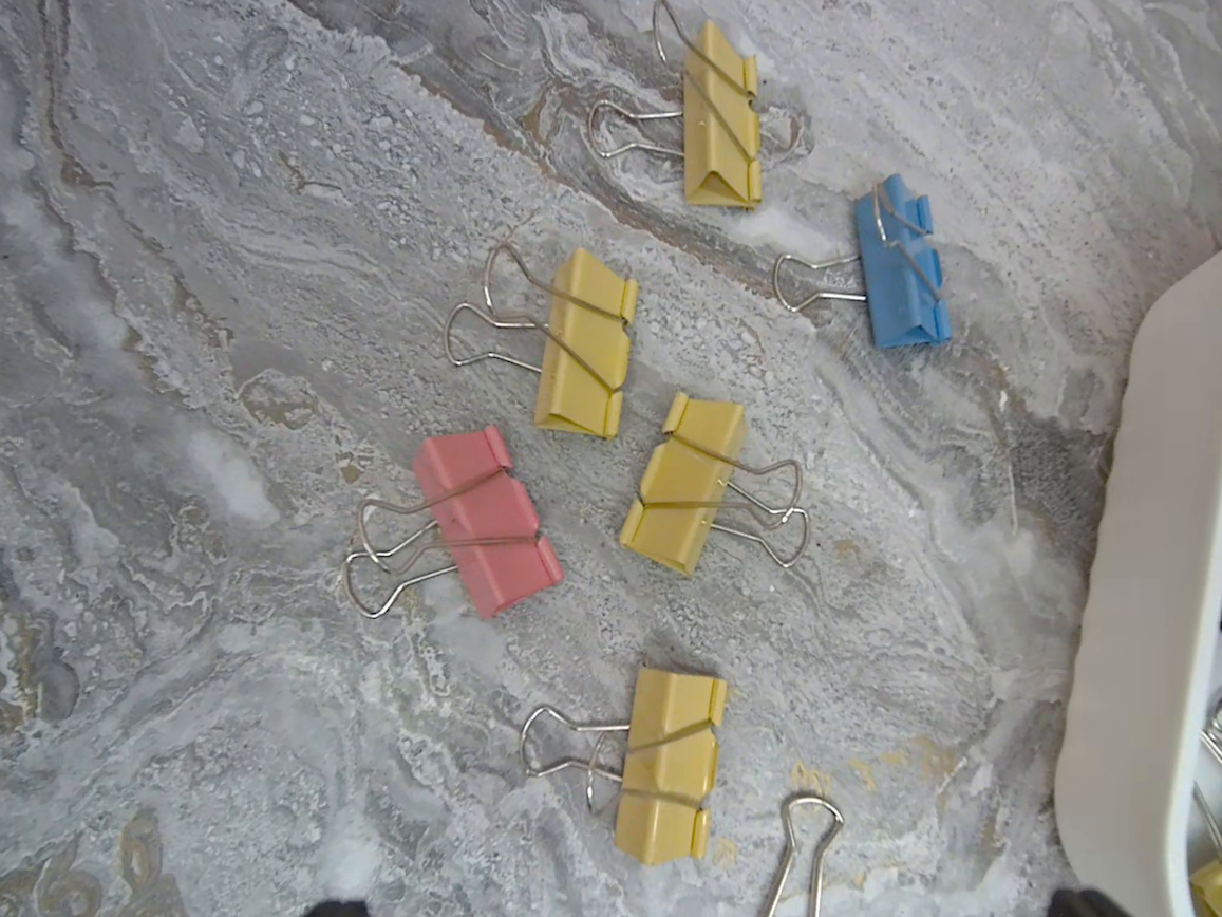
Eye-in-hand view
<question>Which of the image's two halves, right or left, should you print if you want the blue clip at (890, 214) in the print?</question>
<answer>right</answer>
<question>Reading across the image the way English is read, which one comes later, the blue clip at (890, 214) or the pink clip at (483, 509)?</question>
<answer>the blue clip</answer>
